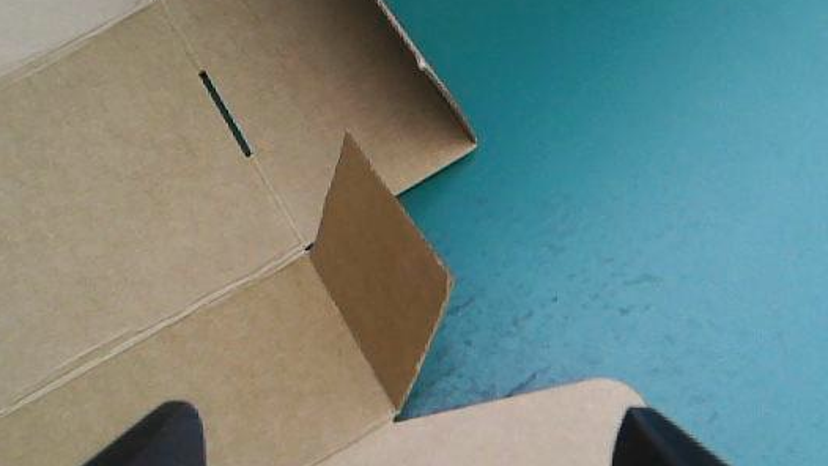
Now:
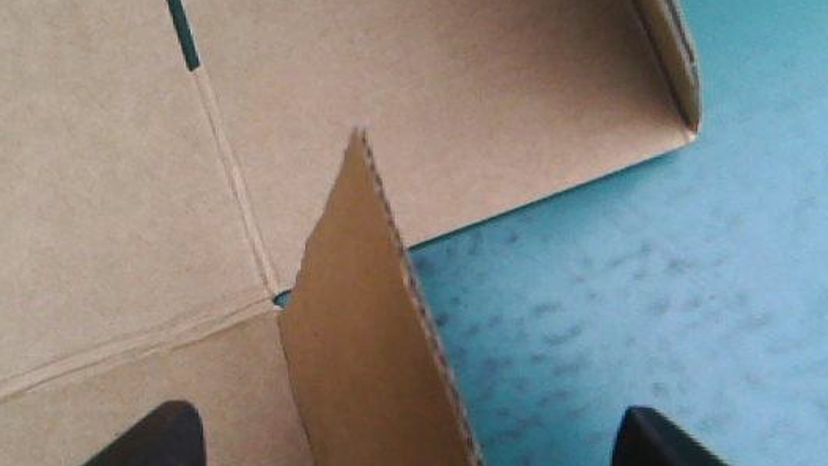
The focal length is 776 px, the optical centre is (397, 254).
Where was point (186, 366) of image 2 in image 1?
[269, 285]
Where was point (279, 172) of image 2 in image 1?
[296, 194]
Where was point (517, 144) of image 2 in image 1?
[402, 163]
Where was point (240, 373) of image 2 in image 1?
[295, 283]
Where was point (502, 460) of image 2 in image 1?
hidden
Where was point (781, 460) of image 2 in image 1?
[539, 271]
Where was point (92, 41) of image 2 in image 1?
[195, 152]
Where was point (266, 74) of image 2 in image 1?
[282, 153]
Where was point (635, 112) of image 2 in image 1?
[451, 142]
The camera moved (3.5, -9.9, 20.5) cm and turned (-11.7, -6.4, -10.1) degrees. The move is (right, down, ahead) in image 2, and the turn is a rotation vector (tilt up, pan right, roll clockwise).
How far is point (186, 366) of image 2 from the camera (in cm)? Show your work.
Same point in image 1: (269, 285)
Lens distortion: small
With the camera's turn undone = (269, 285) rotated by (11.7, 6.4, 10.1) degrees = (366, 111)
Shift in y = 111 - 366 = -255 px
Pixels from centre = 111 - 254 = -143 px
Depth = (focal length * move down - pixels from centre * move ahead) / shift = (776 * (-9.9) - (-143) * 20.5) / (-255) = (-7682.4 - (-2931.5)) / (-255) = -4750.9 / (-255) = 18.6 cm
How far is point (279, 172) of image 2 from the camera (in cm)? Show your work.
Same point in image 1: (296, 194)
Lens distortion: small
With the camera's turn undone = (296, 194) rotated by (11.7, 6.4, 10.1) degrees = (408, 22)
Shift in y = 22 - 172 = -150 px
Pixels from centre = 22 - 254 = -232 px
Depth = (focal length * move down - pixels from centre * move ahead) / shift = (776 * (-9.9) - (-232) * 20.5) / (-150) = (-7682.4 - (-4756)) / (-150) = -2926.4 / (-150) = 19.5 cm
